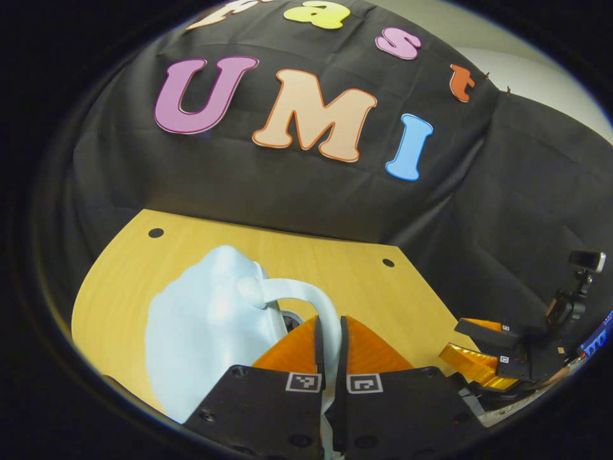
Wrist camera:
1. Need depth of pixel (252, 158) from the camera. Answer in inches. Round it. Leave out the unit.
22
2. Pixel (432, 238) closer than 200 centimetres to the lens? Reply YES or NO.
YES
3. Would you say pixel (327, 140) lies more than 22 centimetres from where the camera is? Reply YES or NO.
YES
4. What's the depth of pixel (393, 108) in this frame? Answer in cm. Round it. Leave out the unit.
51
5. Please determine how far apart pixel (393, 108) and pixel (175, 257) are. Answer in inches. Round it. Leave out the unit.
32
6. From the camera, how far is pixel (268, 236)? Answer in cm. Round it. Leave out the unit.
69
